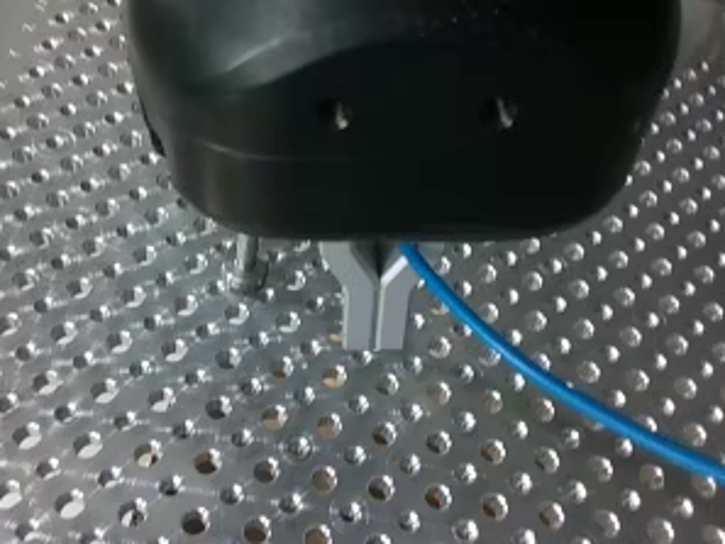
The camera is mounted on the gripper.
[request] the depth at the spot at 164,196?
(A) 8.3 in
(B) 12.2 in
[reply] B
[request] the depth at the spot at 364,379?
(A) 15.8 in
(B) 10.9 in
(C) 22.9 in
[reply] B
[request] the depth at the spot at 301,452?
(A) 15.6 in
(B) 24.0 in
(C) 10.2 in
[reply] C
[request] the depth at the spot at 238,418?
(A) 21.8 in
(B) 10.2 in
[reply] B
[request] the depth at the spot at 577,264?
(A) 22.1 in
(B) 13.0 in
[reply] B
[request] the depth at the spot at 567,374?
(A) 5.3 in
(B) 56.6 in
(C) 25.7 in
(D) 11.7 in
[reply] D
